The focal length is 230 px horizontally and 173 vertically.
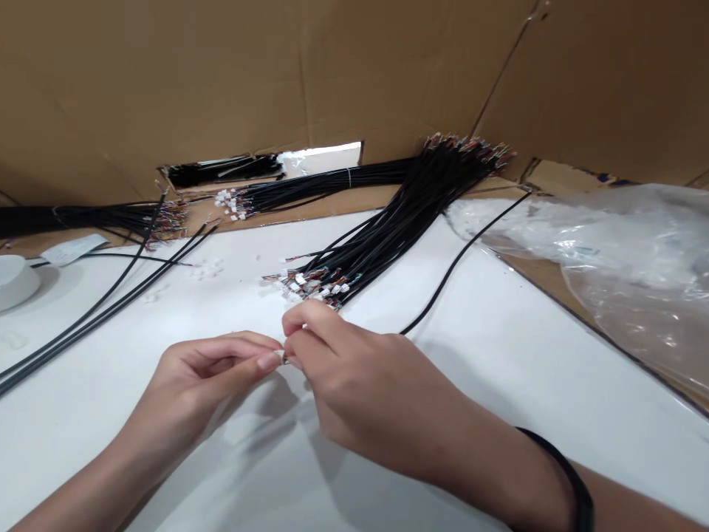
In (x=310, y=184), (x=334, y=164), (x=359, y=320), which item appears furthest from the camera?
(x=334, y=164)

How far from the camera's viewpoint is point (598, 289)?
0.278m

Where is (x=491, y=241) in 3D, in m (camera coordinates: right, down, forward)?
(0.176, -0.044, 0.357)

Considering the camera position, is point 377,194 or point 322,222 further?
point 377,194

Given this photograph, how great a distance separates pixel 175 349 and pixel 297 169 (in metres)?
0.573

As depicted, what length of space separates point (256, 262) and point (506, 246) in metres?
0.336

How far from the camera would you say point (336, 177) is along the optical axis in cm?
44.6

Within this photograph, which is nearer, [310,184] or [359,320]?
[359,320]

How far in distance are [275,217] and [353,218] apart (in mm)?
137

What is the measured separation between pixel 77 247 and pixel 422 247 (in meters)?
0.552

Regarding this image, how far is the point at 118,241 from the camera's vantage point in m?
0.326

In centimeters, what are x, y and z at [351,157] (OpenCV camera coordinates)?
(-1.3, -39.3, 64.8)

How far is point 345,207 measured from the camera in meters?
0.425

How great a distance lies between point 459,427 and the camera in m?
0.120

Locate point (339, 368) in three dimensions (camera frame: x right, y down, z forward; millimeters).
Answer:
(-8, 65, 113)

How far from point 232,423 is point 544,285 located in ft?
1.212

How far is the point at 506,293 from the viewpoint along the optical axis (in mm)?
308

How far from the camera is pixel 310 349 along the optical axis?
0.126m

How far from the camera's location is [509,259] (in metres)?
0.347

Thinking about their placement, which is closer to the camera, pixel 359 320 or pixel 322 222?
pixel 359 320

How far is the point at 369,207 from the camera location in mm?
430

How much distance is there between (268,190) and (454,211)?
31.8 cm

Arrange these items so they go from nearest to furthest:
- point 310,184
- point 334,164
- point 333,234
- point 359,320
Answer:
1. point 359,320
2. point 333,234
3. point 310,184
4. point 334,164
